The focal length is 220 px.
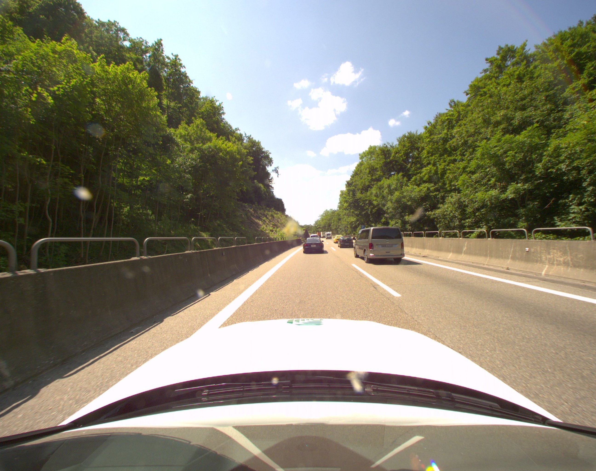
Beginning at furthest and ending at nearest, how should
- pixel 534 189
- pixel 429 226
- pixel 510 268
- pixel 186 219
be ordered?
pixel 186 219 → pixel 429 226 → pixel 534 189 → pixel 510 268

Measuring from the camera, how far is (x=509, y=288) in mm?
6016

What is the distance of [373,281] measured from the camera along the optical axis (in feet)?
23.6

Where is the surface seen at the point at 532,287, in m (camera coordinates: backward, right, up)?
(-6.06, 6.25, -1.42)

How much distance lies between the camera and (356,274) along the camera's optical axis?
28.5 feet

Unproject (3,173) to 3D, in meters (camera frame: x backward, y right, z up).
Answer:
(-9.91, -13.26, 2.65)

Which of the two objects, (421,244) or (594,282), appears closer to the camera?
(594,282)

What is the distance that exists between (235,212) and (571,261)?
5647 cm

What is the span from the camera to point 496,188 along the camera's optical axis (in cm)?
1616

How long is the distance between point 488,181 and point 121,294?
876 inches

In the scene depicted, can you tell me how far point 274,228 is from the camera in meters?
63.2

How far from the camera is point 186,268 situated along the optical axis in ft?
19.4

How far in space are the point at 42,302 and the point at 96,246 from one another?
2659cm

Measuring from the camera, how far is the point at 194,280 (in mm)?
6209

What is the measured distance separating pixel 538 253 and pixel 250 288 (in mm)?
9901

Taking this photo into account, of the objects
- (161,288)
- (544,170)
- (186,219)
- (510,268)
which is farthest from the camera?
(186,219)

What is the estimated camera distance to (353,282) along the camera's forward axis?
7208 mm

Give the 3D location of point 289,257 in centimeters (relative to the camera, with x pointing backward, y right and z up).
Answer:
(-1674, -97, -173)

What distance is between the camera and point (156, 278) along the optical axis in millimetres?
4743

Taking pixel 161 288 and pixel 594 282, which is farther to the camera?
pixel 594 282

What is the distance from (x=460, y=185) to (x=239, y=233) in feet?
118

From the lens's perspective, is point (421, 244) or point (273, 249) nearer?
point (421, 244)

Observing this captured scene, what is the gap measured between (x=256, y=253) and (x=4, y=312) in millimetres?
10846
